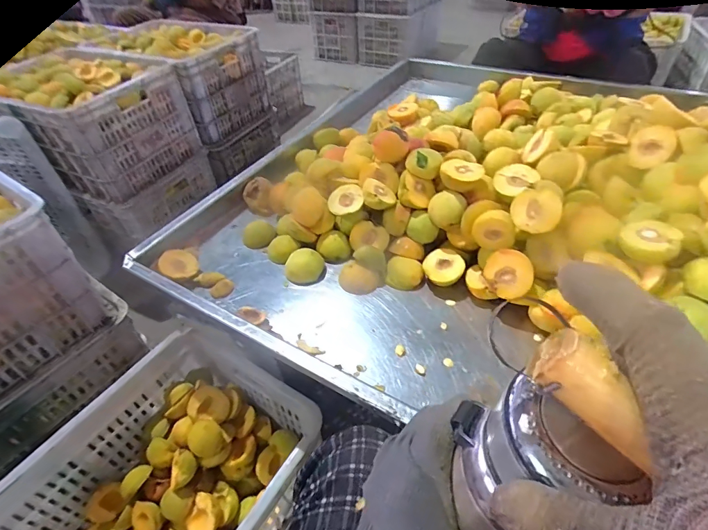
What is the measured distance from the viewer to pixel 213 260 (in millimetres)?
695

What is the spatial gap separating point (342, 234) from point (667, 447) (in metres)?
0.590

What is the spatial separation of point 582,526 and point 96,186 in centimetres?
126.0

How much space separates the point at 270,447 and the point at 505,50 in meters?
1.316

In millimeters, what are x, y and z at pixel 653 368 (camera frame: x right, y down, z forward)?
(99, 34, 128)

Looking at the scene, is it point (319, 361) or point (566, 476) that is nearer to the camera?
point (566, 476)

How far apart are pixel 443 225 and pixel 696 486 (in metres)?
0.513

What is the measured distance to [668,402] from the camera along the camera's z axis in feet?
0.407

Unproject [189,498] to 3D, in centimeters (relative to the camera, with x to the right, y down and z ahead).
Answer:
(-28.7, 40.7, 67.9)

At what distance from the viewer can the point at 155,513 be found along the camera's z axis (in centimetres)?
65.1

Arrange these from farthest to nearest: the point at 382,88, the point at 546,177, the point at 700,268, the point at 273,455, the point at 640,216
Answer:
the point at 382,88, the point at 273,455, the point at 546,177, the point at 640,216, the point at 700,268

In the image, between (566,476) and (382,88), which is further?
(382,88)

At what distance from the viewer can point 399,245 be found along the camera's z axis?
0.640 meters

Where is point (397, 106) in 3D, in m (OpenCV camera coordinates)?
(0.092, -0.338, 0.830)

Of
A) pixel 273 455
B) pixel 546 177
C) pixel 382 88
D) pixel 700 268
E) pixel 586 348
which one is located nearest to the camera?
pixel 586 348

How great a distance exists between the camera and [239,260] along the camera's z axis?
71.0 centimetres

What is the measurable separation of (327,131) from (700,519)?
0.939 meters

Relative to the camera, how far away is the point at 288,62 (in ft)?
6.357

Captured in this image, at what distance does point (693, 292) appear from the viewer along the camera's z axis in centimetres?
41.3

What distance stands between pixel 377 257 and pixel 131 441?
576mm

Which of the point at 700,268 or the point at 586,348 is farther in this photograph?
the point at 700,268

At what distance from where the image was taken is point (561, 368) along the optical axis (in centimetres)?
13.7

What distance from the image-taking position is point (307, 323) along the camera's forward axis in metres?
0.592
